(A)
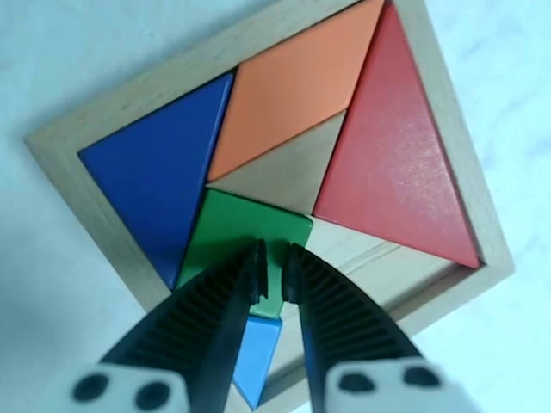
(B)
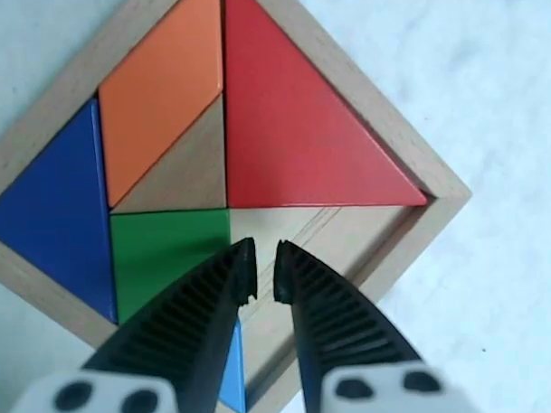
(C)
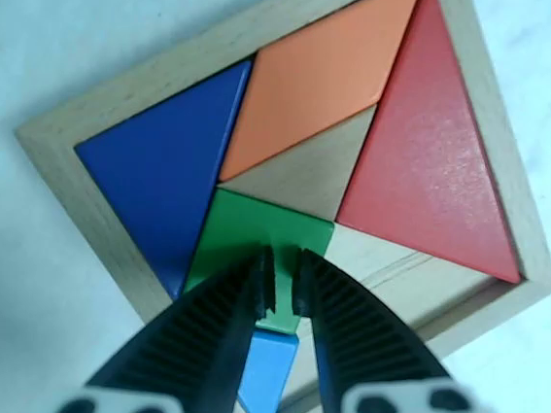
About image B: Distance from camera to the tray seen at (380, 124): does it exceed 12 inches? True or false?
False.
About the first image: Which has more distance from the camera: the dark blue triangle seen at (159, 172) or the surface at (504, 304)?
The surface at (504, 304), it's more distant.
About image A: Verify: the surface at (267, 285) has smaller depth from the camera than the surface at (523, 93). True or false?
True.
